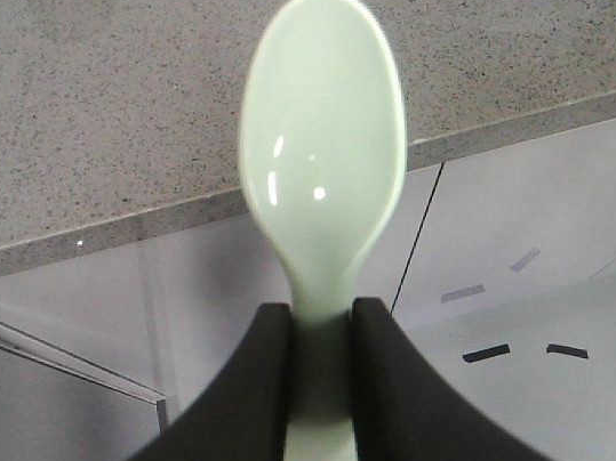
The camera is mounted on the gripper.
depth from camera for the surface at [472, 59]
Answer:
40.0cm
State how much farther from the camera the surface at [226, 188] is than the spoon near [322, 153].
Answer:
25.3cm
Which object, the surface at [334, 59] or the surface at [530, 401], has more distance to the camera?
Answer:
The surface at [530, 401]
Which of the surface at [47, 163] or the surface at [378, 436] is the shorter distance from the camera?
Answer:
The surface at [378, 436]
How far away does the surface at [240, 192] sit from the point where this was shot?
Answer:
37.0cm
